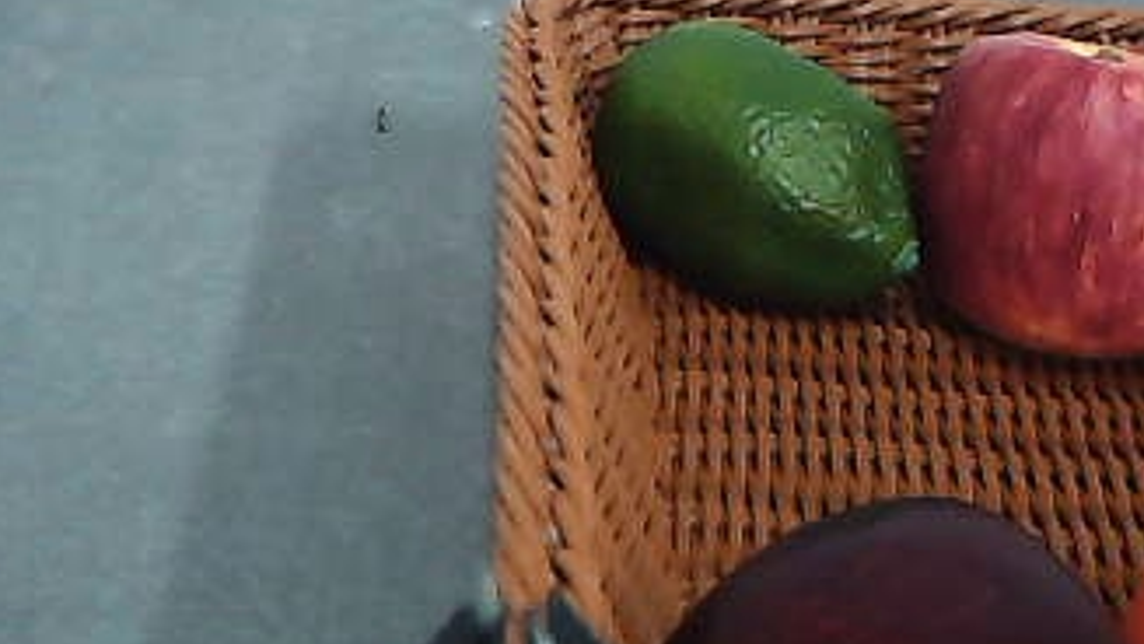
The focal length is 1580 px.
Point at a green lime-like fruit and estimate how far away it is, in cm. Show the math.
Position in the image: (750, 166)
Edges: (607, 96), (916, 259)
Span in the image = sqrt((916 - 607)^2 + (259 - 96)^2) = 349 px
Actual span ≈ 8.1 cm
Depth = focal length * actual span / span in the image = 1580 * 8.1 / 349 = 36.7 cm
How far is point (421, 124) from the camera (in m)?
0.471
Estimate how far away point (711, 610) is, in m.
0.224
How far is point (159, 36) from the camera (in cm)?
51.0
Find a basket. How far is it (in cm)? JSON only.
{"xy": [673, 425], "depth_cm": 33.4}
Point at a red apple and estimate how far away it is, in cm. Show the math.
Position in the image: (1093, 173)
Edges: (1067, 351), (1104, 48)
Span in the image = sqrt((1104 - 1067)^2 + (351 - 48)^2) = 305 px
Actual span ≈ 6.5 cm
Depth = focal length * actual span / span in the image = 1580 * 6.5 / 305 = 33.7 cm
